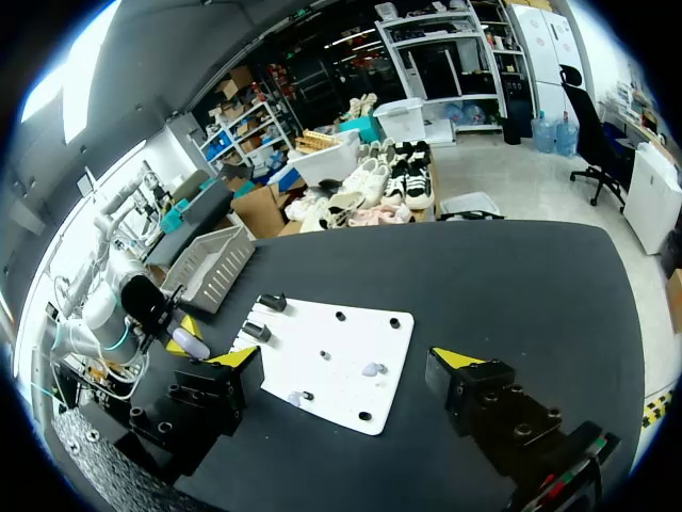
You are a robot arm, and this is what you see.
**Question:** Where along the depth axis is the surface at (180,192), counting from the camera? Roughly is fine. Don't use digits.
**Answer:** Nine feet.

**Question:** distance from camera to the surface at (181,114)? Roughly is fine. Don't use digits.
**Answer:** Ten feet.

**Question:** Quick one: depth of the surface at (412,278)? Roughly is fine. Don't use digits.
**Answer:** One foot.

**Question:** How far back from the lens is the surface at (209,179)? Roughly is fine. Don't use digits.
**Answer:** Ten feet.

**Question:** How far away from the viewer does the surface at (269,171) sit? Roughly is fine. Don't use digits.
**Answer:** Eleven feet.

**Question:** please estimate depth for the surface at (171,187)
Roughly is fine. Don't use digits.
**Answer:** Ten feet.

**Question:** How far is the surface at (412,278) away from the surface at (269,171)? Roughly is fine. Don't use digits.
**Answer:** Twelve feet.

